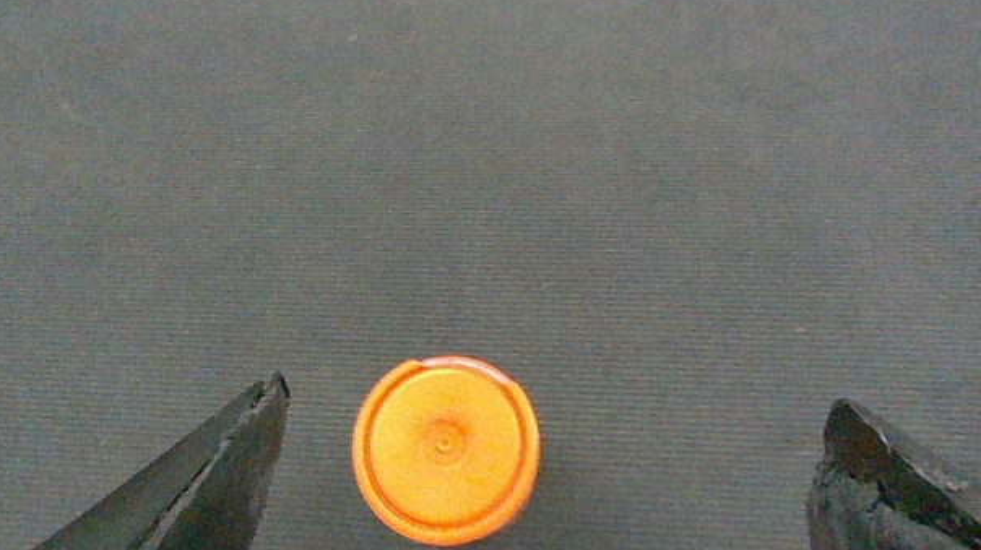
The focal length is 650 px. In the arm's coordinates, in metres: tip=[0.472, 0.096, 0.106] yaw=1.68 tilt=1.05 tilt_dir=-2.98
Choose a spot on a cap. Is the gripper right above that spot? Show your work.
Cap: pixel (447, 451)
Where the gripper would land: (533, 487)
Error right in the image: about -0.022 m
Error up in the image: about 0.008 m
Image right, in the arm's axes = (cos(yaw), sin(yaw)) = (cos(1.68), sin(1.68)) = (-0.109, 0.994)
Image up, in the arm's axes = (-sin(yaw), cos(yaw)) = (-0.994, -0.109)
Move = error right * image right + error up * image up = -0.022 * (-0.109, 0.994) + 0.008 * (-0.994, -0.109) = (-0.006, -0.023) m
New position = tip + move = (0.472, 0.096) + (-0.006, -0.023) = (0.466, 0.073) m
Length of the move = sqrt((-0.006)^2 + (-0.023)^2) = 0.024 m
Lined up (within 0.02 m)? 0.024 >= 0.02, so no
